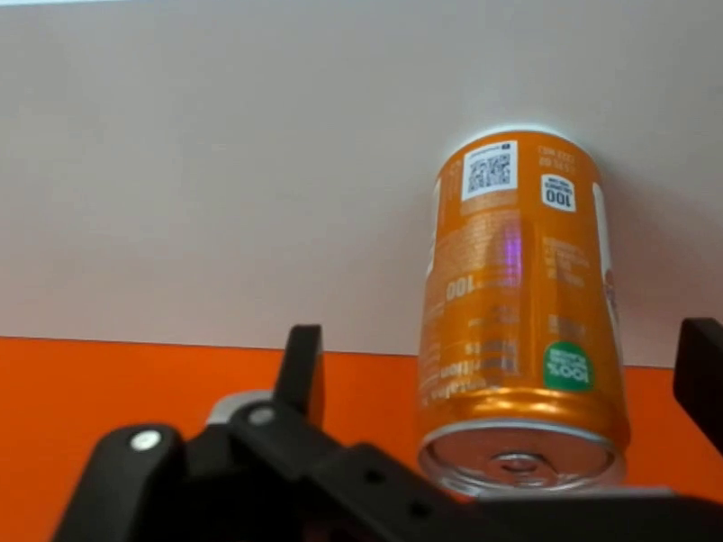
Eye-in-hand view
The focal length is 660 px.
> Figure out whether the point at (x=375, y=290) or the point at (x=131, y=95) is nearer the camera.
the point at (x=131, y=95)
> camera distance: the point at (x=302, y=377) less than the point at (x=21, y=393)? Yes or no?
yes
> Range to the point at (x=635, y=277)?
0.261 m
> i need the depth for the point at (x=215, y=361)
0.349 m
